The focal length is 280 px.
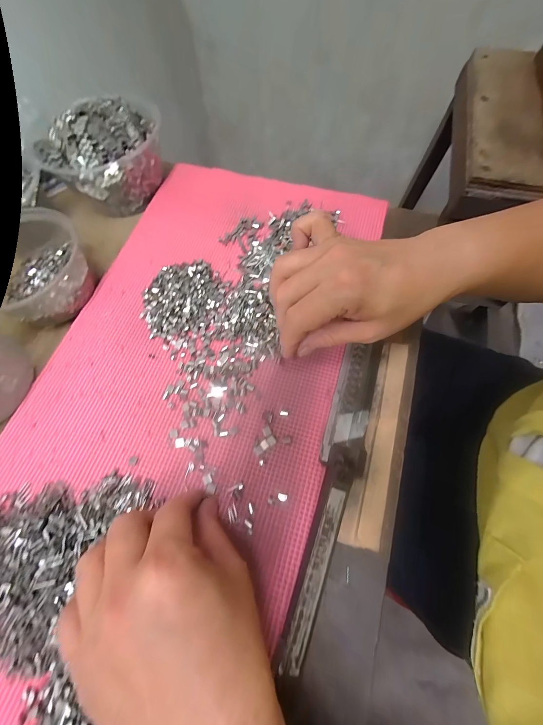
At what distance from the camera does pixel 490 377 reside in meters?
0.404

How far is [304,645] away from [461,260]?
0.270 metres

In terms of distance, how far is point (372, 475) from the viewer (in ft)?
0.744

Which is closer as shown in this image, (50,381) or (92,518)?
(92,518)

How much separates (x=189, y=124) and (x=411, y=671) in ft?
5.814

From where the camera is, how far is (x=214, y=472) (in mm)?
220

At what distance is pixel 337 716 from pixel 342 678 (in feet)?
0.058

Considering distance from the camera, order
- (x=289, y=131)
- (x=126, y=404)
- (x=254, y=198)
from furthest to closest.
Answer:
1. (x=289, y=131)
2. (x=254, y=198)
3. (x=126, y=404)

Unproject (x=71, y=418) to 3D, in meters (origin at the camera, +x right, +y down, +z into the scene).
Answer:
(-0.174, 0.049, 0.241)

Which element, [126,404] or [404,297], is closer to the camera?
[404,297]

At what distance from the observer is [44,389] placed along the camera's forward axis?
25.1 centimetres

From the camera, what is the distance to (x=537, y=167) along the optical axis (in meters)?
0.338

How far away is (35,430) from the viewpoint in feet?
0.781

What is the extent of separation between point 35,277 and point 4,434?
6.71 inches

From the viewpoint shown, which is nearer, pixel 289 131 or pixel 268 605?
pixel 268 605

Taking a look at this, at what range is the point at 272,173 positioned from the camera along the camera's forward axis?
1081 millimetres

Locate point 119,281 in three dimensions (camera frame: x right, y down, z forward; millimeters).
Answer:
(-160, -86, 293)

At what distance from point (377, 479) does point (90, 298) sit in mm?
322

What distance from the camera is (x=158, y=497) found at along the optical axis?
0.212 metres

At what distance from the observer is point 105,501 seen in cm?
20.7

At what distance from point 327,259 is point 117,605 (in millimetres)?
210

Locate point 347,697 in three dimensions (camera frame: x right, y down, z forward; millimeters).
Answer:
(48, 213, 176)

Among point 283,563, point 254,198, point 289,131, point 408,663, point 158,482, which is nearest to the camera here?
point 283,563
